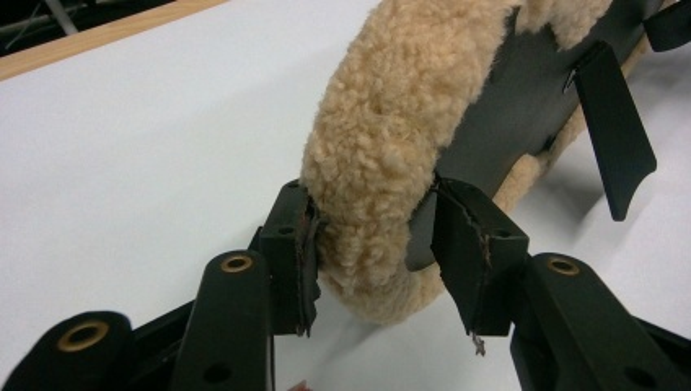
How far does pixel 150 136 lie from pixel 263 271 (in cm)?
20.1

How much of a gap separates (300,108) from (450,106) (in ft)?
0.585

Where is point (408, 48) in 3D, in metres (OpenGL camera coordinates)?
(0.014, 0.033, -0.078)

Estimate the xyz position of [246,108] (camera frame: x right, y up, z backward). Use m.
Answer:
(-0.068, 0.061, -0.245)

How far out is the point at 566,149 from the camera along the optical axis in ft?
0.719

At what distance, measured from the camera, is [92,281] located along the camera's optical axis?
0.166 metres

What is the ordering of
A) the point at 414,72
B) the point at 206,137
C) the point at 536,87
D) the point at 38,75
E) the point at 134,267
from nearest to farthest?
the point at 414,72 < the point at 536,87 < the point at 134,267 < the point at 206,137 < the point at 38,75

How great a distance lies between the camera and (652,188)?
0.199 meters

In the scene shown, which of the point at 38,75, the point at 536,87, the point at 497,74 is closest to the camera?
the point at 497,74

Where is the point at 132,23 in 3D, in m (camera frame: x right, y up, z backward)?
(-0.203, 0.164, -0.334)

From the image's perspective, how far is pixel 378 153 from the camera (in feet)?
0.267

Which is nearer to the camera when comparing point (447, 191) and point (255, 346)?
point (255, 346)

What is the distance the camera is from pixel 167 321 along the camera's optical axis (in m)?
0.065

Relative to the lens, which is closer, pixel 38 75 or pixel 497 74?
pixel 497 74

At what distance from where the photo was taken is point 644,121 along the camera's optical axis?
0.770 ft

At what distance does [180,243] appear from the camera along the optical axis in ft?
0.586

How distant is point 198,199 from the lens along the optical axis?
0.643 feet

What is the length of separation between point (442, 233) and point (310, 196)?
0.037 meters

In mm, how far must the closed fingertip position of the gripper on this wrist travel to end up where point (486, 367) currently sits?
87

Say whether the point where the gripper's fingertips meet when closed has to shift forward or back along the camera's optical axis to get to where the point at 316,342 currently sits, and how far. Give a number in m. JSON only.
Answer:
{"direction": "forward", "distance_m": 0.037}

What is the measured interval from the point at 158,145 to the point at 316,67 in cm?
12.9

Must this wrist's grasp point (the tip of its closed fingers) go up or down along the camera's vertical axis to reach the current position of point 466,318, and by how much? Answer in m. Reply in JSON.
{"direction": "down", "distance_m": 0.026}

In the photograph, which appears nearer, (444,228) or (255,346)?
(255,346)

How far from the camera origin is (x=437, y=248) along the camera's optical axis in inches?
3.89

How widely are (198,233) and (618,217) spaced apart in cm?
20.7

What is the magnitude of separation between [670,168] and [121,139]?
339 millimetres

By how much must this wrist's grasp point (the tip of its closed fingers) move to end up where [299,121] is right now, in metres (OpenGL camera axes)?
(-0.041, 0.052, -0.125)
